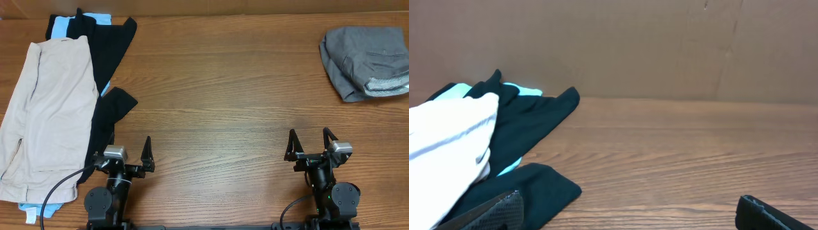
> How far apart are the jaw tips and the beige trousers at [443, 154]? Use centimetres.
30.9 centimeters.
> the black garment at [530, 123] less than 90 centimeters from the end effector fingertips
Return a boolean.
True
